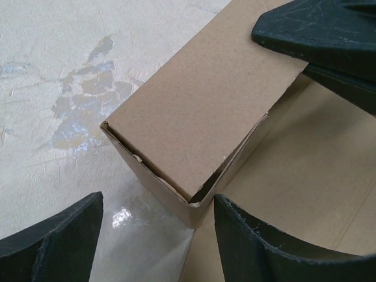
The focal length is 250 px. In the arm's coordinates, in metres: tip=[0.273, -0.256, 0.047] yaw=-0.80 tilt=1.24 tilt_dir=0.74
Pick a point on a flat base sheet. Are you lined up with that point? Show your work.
Flat base sheet: pixel (298, 188)
Spot straight below the gripper: (157, 200)
Offset right in the image ≈ 0.115 m
Offset up in the image ≈ 0.021 m
Image right, in the arm's axes = (cos(yaw), sin(yaw)) = (cos(-0.80), sin(-0.80)) = (0.697, -0.717)
Image up, in the arm's axes = (-sin(yaw), cos(yaw)) = (0.717, 0.697)
Move = offset right * image right + offset up * image up = 0.115 * (0.697, -0.717) + 0.021 * (0.717, 0.697) = (0.095, -0.068) m
Target = tip + move = (0.273, -0.256) + (0.095, -0.068) = (0.368, -0.324) m
Distance to move = sqrt(0.095^2 + (-0.068)^2) = 0.117 m
Lined up (within 0.02 m)? 0.117 >= 0.02, so no
